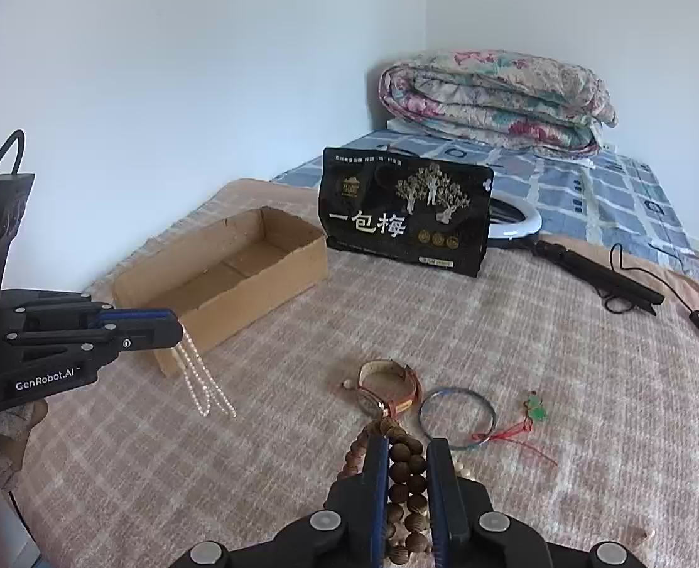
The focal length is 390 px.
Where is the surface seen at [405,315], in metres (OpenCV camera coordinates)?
(0.065, 0.036, 0.444)

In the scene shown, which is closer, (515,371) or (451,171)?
(515,371)

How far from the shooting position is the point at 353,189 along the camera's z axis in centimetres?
53.3

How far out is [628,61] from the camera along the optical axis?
3.443ft

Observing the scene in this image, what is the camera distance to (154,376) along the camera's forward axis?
0.394 metres

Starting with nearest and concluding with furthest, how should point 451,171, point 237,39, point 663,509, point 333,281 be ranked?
1. point 663,509
2. point 451,171
3. point 333,281
4. point 237,39

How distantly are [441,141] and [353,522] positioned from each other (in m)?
1.239

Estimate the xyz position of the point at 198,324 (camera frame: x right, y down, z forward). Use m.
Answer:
(-0.161, 0.038, 0.388)

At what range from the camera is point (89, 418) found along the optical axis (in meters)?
0.350

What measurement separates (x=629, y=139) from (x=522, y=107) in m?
0.645

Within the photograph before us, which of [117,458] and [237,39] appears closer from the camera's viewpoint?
[117,458]

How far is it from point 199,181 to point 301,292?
43.6 centimetres

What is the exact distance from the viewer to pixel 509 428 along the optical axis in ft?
0.999

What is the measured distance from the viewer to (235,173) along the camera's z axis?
2.770 feet

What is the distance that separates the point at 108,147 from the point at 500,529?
72.8cm

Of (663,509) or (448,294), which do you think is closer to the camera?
(663,509)

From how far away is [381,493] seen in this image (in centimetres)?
8.4

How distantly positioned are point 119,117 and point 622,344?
2.745 ft

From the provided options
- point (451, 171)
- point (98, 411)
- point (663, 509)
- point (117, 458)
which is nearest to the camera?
point (663, 509)

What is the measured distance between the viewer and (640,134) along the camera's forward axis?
117.5 cm

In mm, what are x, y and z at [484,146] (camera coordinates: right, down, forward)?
(410, -449, 1125)

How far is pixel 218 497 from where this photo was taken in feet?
0.900

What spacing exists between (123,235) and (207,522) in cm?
55.9
